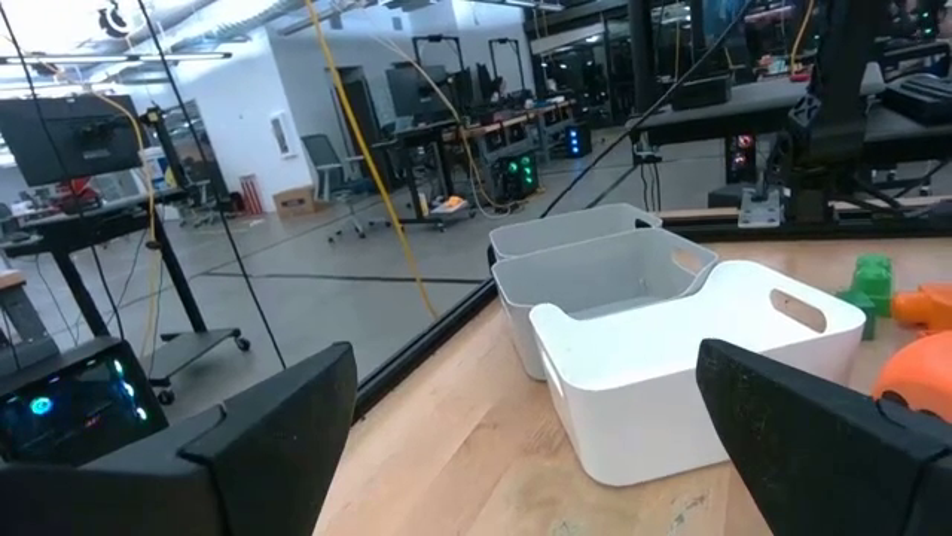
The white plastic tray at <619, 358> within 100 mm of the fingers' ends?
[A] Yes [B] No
B
